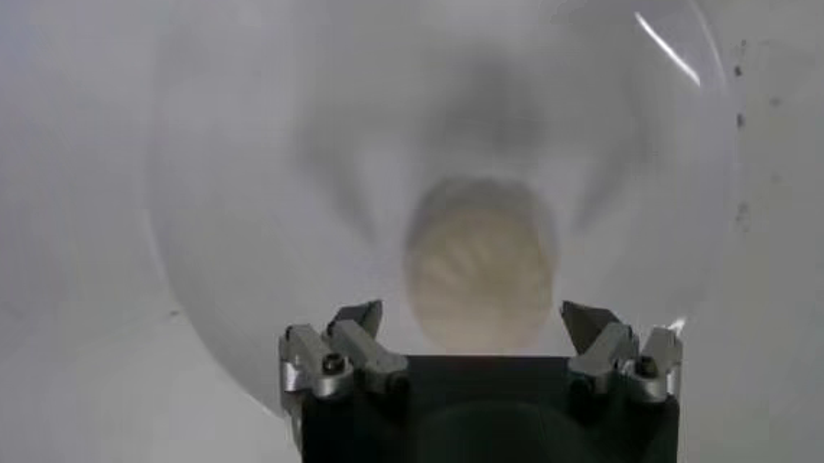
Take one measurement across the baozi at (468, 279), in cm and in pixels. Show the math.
Physical span: about 8.1 cm
Edge pixels: (409, 279), (550, 279)
Span in pixels = 550 - 409 = 141 px
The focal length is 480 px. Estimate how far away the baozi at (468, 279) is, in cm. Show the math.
Depth = focal length * physical span / span in pixels = 480 * 8.1 / 141 = 27.6 cm
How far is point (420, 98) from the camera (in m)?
0.263
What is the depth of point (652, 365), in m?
0.152
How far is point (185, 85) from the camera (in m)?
0.237
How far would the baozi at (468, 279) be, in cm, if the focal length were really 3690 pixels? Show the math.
Depth = focal length * physical span / span in pixels = 3690 * 8.1 / 141 = 212.0 cm
